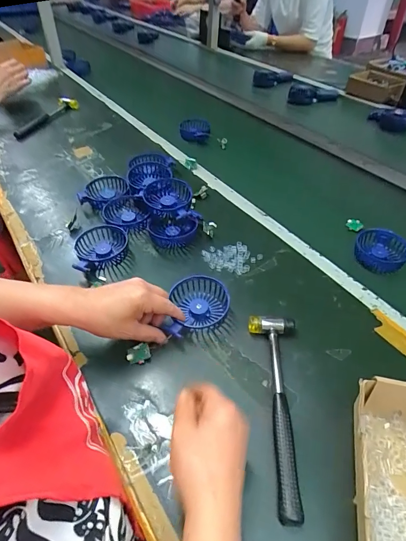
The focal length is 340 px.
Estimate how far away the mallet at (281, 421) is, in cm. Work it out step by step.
Edges: (271, 317), (281, 523)
Real size ≈ 24.4 cm
Size in pixels = √((281 - 271)² + (523 - 317)²) = 206 px
Depth = focal length × real size / size in pixels = 340 × 24.4 / 206 = 40.3 cm
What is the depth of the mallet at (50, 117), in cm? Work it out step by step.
Edges: (13, 134), (76, 99)
Real size ≈ 19.3 cm
Size in pixels = √((76 - 13)² + (134 - 99)²) = 72 px
Depth = focal length × real size / size in pixels = 340 × 19.3 / 72 = 91.1 cm
